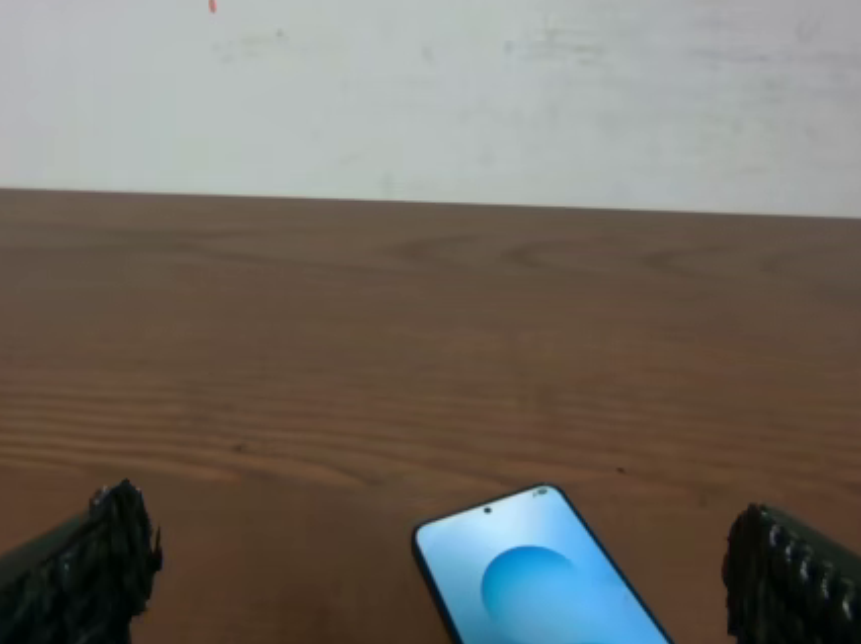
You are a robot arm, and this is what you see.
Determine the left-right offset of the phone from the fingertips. 41 mm right.
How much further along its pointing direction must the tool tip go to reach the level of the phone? 107 mm along the approach axis.
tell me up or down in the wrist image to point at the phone Down, in the camera frame.
